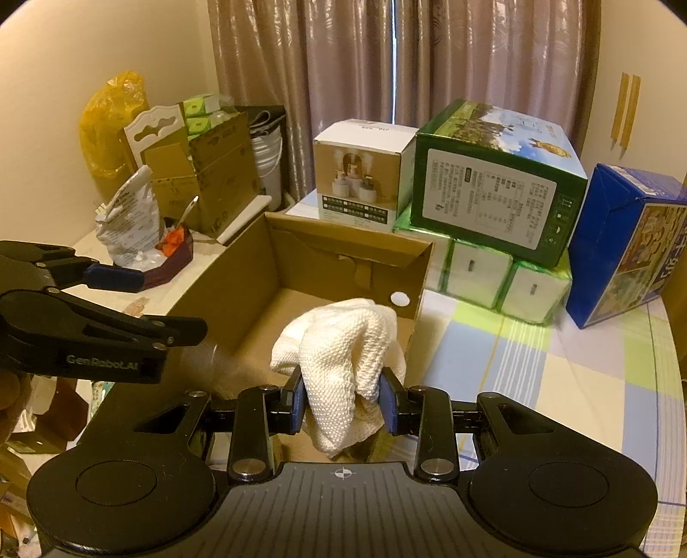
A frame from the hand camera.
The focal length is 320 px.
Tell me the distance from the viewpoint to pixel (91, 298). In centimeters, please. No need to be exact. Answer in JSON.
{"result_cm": 88}
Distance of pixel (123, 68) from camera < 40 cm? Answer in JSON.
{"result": false}
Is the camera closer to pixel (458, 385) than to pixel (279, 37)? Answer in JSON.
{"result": true}
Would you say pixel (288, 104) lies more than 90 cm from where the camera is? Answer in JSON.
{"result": true}
